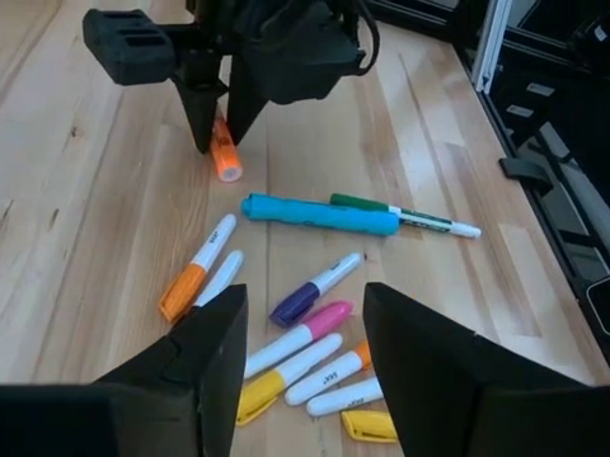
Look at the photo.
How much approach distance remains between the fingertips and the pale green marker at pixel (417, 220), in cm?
The pale green marker at pixel (417, 220): 22.4 cm.
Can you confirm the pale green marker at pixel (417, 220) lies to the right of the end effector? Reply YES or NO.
YES
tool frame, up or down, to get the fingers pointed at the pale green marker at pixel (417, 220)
You'd move down.
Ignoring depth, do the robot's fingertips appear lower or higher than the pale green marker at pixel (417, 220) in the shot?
The robot's fingertips are lower in the shot.
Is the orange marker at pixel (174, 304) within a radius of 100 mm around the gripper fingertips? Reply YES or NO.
NO
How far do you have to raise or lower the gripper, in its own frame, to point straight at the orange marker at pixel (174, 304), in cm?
Move the gripper 6.4 cm down.
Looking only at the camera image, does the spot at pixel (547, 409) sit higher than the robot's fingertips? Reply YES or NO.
NO.
